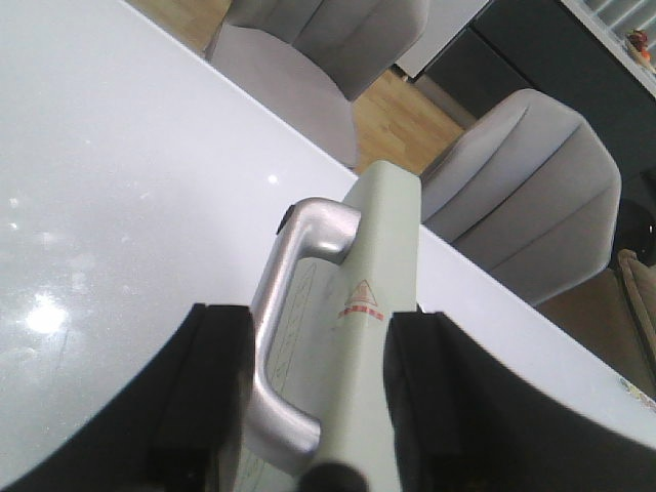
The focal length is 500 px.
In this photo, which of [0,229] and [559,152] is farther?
[559,152]

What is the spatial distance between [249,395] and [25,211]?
1.264ft

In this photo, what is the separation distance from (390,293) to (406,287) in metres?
0.012

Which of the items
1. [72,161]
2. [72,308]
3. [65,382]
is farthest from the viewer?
[72,161]

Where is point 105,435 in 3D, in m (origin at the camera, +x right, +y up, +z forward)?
(-0.032, -0.030, 0.072)

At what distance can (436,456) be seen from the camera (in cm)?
7.6

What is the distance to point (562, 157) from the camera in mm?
1203

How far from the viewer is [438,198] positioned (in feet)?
3.838

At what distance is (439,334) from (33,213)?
0.407m

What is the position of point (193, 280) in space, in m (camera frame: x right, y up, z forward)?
(-0.127, -0.053, 0.470)

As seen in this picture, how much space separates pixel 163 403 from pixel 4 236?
38.1 centimetres

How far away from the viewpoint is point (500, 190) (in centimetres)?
123.3

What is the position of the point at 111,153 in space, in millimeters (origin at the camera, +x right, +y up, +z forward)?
(-213, 68, 494)

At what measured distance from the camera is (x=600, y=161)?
119.3 centimetres

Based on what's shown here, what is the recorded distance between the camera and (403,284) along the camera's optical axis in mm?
247

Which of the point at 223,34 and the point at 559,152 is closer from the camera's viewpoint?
the point at 559,152

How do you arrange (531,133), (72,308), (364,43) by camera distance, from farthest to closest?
1. (364,43)
2. (531,133)
3. (72,308)

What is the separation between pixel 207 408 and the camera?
0.259ft

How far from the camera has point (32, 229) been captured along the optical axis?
40.5 centimetres

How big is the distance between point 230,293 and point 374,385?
31.0cm

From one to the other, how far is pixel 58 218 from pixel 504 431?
0.432 m

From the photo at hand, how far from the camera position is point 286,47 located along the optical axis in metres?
1.495

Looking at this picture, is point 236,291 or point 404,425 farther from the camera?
point 236,291
